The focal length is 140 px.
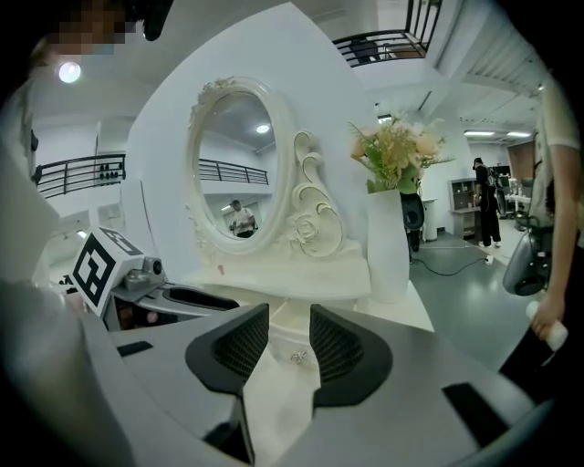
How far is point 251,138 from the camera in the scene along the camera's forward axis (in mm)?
387

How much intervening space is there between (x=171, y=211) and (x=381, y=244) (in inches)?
41.55

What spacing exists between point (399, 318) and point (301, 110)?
0.537 metres

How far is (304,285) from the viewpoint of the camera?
265 millimetres

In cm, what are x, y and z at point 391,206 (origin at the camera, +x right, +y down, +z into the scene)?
(18.6, -5.5, 21.6)

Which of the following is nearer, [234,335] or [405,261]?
[234,335]

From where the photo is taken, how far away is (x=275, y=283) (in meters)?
0.302

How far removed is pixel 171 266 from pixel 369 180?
143.2 centimetres

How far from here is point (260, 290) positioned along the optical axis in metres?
0.297

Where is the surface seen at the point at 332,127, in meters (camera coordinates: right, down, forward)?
(0.108, -0.274, 0.282)

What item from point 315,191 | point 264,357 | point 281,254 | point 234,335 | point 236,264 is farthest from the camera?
point 236,264

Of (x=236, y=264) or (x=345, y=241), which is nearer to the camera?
(x=345, y=241)

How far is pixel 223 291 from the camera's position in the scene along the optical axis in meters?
0.481

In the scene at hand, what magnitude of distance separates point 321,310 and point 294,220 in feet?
0.893

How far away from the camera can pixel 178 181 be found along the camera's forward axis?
591 mm

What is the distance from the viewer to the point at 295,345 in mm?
171

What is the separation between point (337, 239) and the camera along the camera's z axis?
312 millimetres

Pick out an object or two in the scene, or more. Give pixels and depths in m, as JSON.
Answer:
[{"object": "knob", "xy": [298, 358], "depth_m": 0.174}]
